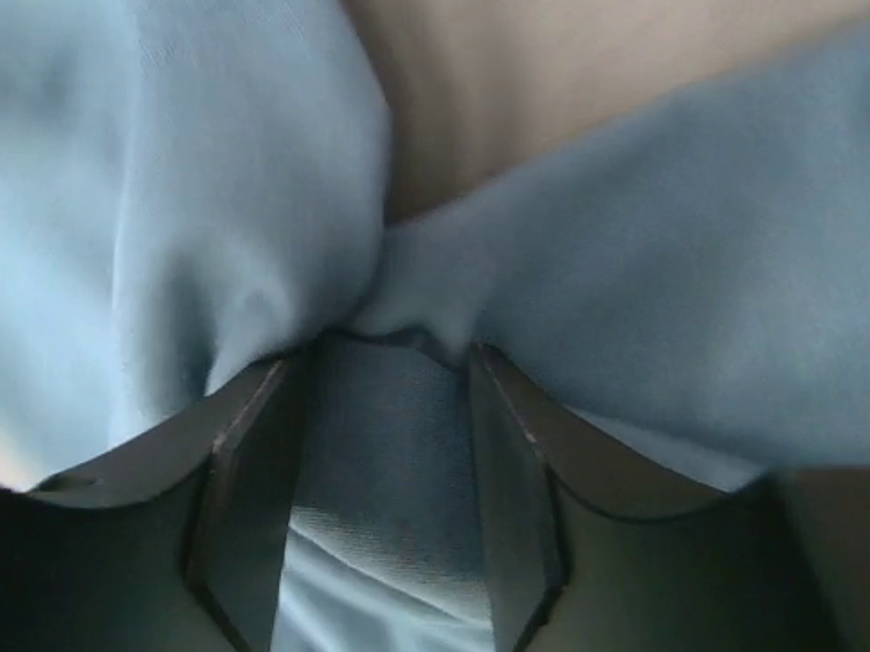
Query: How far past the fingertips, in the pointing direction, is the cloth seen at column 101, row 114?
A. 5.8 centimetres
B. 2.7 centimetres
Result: A
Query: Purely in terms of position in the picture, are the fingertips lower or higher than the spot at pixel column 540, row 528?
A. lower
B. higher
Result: B
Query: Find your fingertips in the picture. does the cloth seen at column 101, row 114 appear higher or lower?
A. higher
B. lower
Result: A
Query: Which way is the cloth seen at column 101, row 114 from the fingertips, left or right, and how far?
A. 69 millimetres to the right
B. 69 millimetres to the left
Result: B
